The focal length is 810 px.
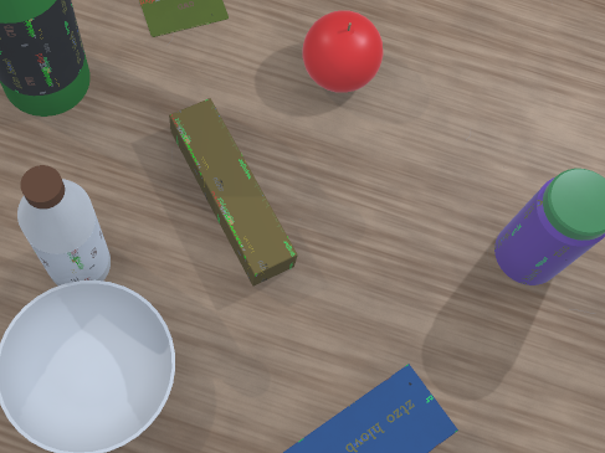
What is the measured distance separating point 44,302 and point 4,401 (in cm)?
9.2

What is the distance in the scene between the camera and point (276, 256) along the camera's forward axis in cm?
73.6

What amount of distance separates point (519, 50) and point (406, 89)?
0.455 ft

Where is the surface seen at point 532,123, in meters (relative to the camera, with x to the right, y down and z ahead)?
(0.241, -0.108, 0.858)

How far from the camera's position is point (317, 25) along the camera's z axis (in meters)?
0.80

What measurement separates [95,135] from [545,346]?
1.589 ft

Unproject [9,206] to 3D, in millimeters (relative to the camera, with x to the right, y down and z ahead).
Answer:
(-282, -19, 765)

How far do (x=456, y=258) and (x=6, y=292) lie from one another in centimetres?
42.9

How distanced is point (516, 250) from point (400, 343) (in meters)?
0.14

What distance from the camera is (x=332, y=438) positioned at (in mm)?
634

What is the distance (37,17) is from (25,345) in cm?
28.2

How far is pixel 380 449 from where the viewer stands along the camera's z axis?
63.5cm

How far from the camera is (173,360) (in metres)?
0.69

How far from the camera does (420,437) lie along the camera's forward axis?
2.107 feet

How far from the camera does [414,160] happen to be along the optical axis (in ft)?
2.71

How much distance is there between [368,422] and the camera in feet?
2.11

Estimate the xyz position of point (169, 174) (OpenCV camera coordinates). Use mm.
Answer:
(-132, -52, 794)

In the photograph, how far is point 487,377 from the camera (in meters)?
0.75
